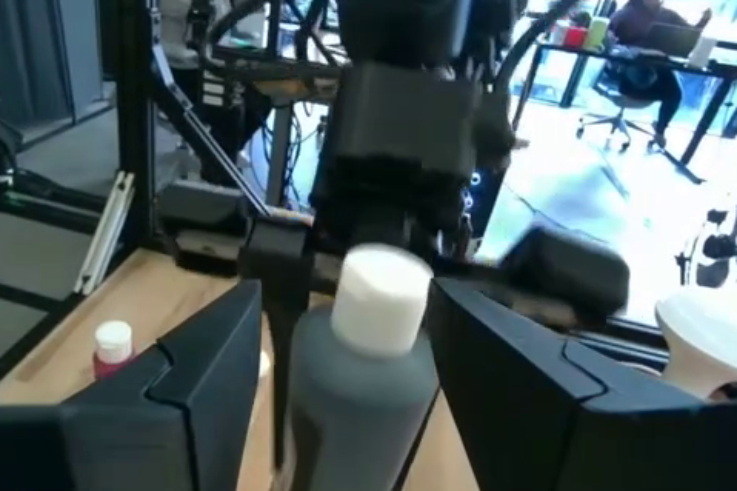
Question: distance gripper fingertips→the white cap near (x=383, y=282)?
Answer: approx 15 millimetres

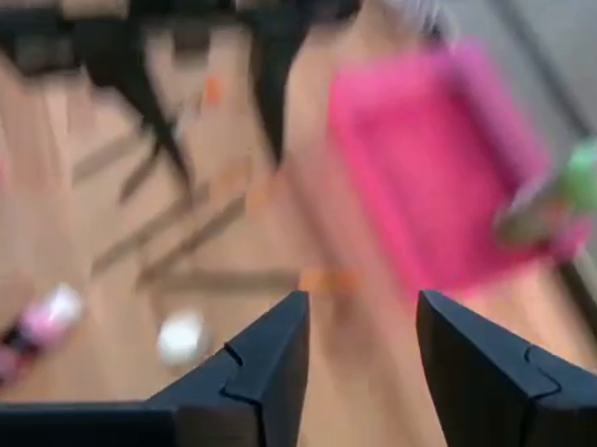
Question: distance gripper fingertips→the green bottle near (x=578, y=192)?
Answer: approx 321 millimetres

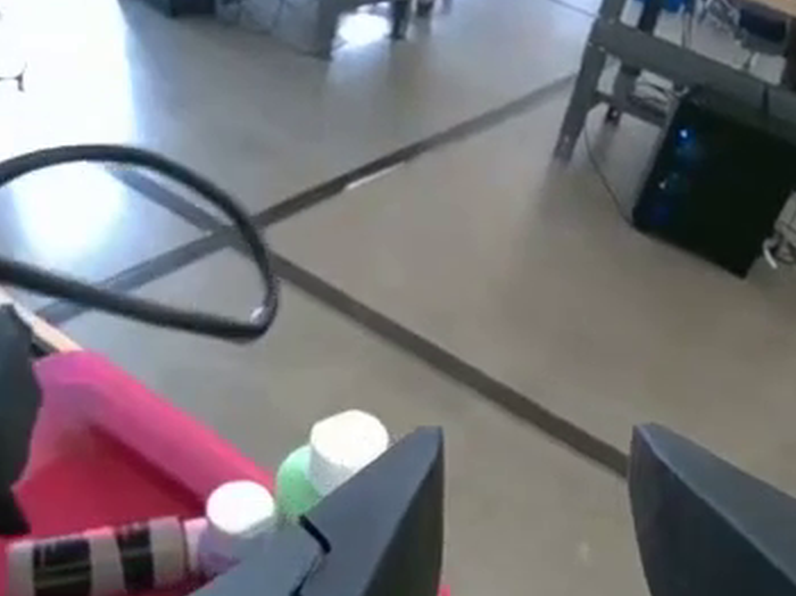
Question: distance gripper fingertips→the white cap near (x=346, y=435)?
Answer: approx 170 millimetres

